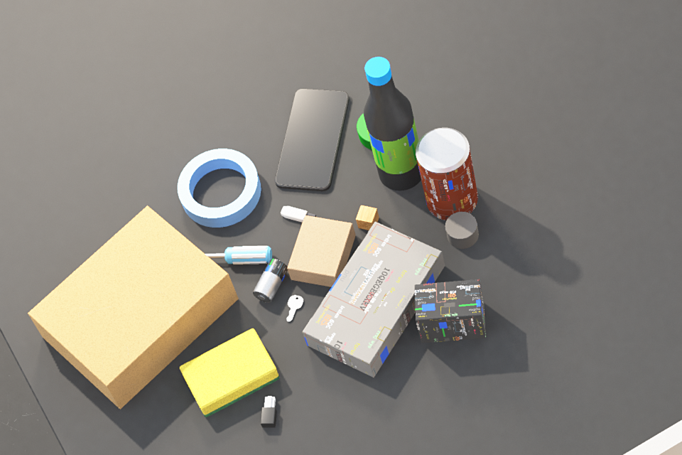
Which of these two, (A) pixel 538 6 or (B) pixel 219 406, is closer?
(B) pixel 219 406

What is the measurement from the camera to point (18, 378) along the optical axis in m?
3.44

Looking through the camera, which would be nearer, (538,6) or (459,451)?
(459,451)

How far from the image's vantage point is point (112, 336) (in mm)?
2333

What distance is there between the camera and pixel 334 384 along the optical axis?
7.635 ft

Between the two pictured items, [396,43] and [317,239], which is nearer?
[317,239]

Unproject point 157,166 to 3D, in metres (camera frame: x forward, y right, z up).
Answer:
(2.533, -0.244, 0.081)

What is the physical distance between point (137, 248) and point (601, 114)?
24.46 inches

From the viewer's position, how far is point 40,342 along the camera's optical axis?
242.1 cm

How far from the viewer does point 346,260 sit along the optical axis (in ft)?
7.90

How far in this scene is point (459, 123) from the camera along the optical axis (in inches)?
98.23

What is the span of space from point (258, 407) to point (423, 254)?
276 mm

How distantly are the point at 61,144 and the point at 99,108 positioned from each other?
73mm

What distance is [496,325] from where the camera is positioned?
233.4cm

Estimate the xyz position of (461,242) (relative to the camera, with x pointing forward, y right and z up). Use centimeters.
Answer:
(238.4, 15.0, -1.9)

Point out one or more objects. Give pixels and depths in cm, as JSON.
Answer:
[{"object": "battery", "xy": [270, 281], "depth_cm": 238.7}]

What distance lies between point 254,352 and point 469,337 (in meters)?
0.26

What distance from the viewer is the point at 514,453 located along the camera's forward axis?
7.363 feet
